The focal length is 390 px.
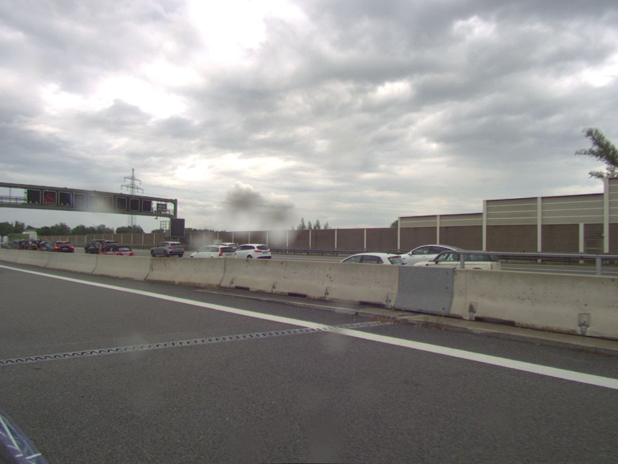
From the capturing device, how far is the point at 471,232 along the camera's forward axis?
106ft

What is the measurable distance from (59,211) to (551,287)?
5887cm

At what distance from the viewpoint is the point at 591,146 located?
4061 cm

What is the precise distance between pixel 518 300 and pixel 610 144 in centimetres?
4462

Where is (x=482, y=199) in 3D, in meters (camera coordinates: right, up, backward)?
(14.28, 2.58, -31.78)

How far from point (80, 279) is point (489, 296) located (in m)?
13.3

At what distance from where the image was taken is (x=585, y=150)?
134 feet

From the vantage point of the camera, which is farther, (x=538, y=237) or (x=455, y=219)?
(x=455, y=219)

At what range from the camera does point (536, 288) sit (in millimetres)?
5829

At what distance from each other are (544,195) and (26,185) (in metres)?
56.9

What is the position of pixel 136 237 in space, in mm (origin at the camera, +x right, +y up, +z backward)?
(-34220, -1019, -76276)

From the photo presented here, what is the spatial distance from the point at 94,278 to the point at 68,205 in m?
45.6

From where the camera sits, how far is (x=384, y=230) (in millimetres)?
38431

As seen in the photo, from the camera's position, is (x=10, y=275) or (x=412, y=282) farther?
(x=10, y=275)

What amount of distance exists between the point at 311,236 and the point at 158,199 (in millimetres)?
29995

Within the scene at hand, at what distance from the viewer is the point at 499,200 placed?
102 feet

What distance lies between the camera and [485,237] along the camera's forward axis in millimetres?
31615

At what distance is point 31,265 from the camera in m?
20.9

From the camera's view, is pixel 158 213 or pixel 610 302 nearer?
pixel 610 302

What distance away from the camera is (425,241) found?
3530 centimetres

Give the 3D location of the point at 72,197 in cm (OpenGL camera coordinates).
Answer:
(-3215, 457, -5216)

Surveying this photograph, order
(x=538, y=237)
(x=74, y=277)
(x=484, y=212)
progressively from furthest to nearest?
(x=484, y=212), (x=538, y=237), (x=74, y=277)

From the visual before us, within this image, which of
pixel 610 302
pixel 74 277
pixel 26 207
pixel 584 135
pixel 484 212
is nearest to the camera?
pixel 610 302
